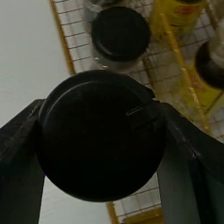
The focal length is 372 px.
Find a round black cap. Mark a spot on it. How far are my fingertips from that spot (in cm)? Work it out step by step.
Where the fingertips would meet: pixel (100, 108), depth: about 14.9 cm
Round black cap: pixel (101, 116), depth: about 11.8 cm
Forward = object depth - fingertip depth = 11.8 - 14.9 = -3.1 cm
Right of the fingertips: about 0.0 cm
Down from the fingertips: about -0.2 cm
Total distance = sqrt(forward^2 + right^2 + down^2) = sqrt((-3.1)^2 + 0.0^2 + (-0.2)^2) = 3.1 cm
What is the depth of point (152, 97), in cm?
12.5
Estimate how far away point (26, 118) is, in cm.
12.2
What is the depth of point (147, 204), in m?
0.346
